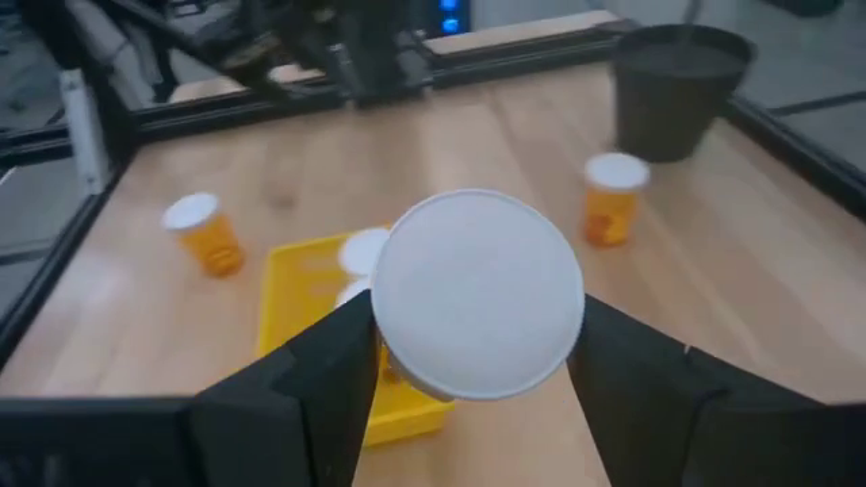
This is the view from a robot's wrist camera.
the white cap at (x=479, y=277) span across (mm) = 46
